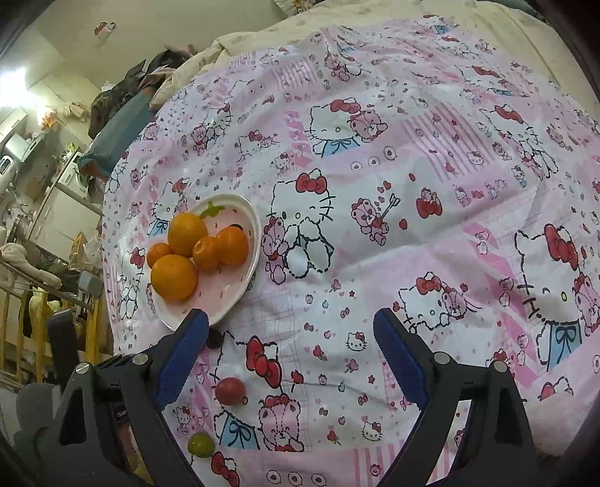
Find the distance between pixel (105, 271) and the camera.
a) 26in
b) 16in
b
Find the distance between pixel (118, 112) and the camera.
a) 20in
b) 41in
a
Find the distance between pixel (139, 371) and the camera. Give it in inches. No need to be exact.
2in
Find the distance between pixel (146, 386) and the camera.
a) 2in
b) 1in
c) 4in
a
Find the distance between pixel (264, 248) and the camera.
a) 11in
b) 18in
a
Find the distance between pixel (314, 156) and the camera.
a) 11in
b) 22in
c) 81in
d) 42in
a
